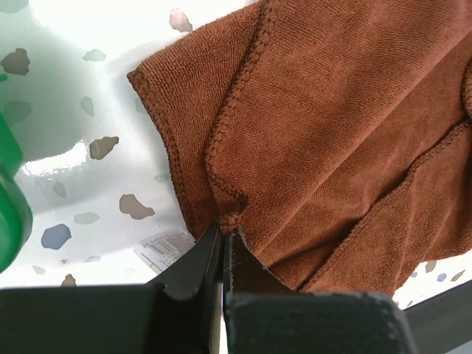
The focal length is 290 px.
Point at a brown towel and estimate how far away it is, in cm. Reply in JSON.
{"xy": [312, 121], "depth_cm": 15.4}
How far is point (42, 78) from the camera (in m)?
0.116
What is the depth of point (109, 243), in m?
0.155
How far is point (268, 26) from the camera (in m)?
0.130
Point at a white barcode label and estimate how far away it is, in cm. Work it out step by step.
Pixel: (164, 247)
Endpoints: (145, 262), (182, 231)
Size in pixels = √((182 − 145)² + (262 − 231)²) = 48 px
Actual size ≈ 2.9 cm
Depth = focal length × actual size / size in pixels = 290 × 2.9 / 48 = 17.5 cm
